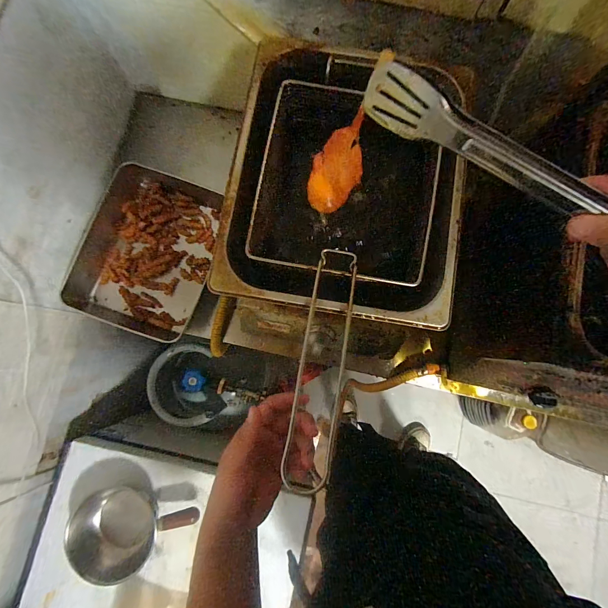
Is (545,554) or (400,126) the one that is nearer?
(400,126)

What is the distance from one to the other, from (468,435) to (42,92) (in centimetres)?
165.0

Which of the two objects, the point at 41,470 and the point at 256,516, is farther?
the point at 41,470

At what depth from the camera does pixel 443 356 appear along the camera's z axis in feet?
1.88

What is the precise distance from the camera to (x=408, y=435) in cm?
129.4

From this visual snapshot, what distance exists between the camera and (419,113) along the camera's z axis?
0.24 m

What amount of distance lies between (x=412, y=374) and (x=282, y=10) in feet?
2.05

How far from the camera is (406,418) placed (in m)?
1.34

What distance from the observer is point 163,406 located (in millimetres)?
716

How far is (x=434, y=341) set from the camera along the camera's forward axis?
1.928 ft

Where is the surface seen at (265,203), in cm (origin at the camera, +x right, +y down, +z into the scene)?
(-5.2, -13.5, 42.2)

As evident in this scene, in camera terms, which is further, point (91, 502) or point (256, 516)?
point (91, 502)

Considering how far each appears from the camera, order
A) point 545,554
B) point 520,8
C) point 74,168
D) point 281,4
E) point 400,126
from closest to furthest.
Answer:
point 400,126, point 520,8, point 281,4, point 74,168, point 545,554

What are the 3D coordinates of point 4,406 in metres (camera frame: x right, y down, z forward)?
(-0.515, 0.177, 0.538)

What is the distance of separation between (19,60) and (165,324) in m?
0.46

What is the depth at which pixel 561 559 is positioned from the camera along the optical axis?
1207 millimetres

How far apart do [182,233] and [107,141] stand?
0.24 metres

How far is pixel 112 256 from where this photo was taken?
2.079ft

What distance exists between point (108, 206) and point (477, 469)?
157.5 centimetres

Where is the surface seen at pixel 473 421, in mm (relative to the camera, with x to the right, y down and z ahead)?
(690, 480, 1275)

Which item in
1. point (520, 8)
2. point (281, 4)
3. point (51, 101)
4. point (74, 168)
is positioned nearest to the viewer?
point (520, 8)

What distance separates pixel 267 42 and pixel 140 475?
779 millimetres

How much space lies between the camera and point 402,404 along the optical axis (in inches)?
53.11
